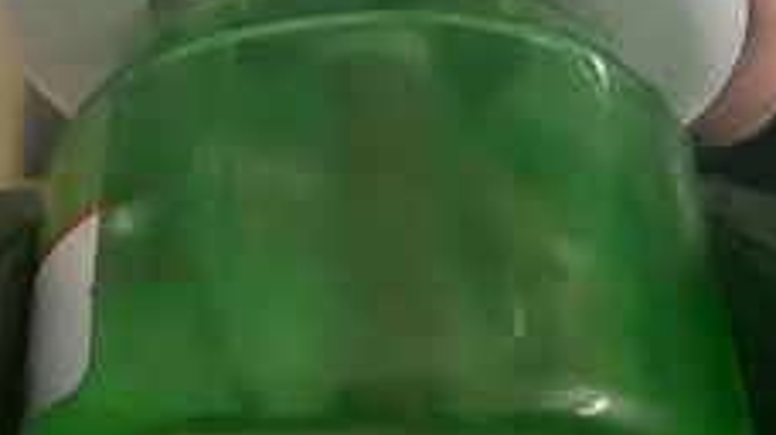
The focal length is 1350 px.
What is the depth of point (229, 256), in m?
0.070
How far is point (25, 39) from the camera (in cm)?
9.9
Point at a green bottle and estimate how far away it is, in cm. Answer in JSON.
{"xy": [389, 382], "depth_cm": 6.6}
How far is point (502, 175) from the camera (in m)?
0.071
